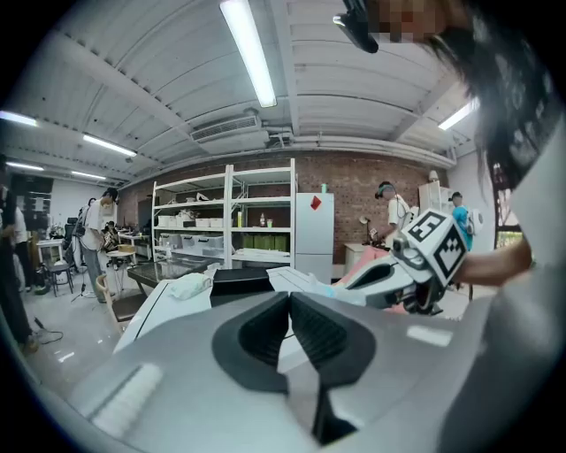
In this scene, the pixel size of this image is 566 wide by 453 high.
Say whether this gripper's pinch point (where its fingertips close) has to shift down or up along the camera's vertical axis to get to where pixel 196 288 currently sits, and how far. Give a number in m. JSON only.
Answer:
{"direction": "down", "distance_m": 0.219}

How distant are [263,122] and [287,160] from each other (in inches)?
33.41

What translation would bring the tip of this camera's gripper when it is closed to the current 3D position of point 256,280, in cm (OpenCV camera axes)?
(-13.3, 18.7, 44.9)

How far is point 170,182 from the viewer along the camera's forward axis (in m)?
2.907

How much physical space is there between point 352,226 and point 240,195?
7.186ft

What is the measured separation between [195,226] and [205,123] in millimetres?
1926

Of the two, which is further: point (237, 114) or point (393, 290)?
point (237, 114)

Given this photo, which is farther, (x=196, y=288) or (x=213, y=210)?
(x=213, y=210)

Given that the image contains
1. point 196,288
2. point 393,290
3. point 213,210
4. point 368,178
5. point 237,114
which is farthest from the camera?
point 213,210

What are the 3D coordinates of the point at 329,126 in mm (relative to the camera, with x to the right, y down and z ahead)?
(838, -1873, 2122)

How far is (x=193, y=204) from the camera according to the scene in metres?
2.044

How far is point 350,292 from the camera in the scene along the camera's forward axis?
177mm

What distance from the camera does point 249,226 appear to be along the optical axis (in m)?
2.526

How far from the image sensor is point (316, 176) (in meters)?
2.419

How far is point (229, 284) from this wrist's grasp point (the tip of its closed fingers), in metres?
0.516

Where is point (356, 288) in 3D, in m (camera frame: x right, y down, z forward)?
(0.109, 0.096, 0.178)

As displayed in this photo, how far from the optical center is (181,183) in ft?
6.990

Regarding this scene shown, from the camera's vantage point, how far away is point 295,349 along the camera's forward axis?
0.276m

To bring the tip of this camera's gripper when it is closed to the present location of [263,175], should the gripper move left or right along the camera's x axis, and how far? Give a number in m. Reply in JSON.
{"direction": "left", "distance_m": 0.344}

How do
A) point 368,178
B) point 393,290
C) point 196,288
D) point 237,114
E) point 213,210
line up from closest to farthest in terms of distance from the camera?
point 393,290, point 196,288, point 237,114, point 368,178, point 213,210

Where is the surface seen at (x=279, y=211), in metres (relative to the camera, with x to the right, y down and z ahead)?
(-0.113, -0.257, 2.453)

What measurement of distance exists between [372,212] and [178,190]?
432.5 cm

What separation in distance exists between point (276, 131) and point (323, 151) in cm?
98.3

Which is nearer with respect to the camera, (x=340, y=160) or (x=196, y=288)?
(x=196, y=288)

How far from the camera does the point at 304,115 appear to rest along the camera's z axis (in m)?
1.877

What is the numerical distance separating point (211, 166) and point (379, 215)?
147.41 inches

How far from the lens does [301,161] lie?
2.450 meters
